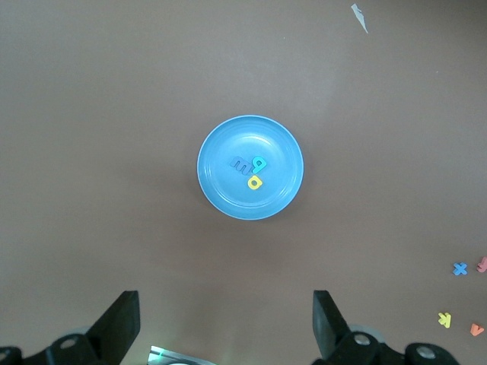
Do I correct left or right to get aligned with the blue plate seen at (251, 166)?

Aligning the TCP with the blue plate seen at (251, 166) requires a shift to the right.

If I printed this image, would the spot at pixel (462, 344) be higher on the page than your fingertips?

No.

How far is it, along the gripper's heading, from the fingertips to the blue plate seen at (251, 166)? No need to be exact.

The forward offset of the blue plate seen at (251, 166) from the gripper's fingertips along the gripper's pointing direction is 41 centimetres.

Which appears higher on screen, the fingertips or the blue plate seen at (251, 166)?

The blue plate seen at (251, 166) is higher in the photo.

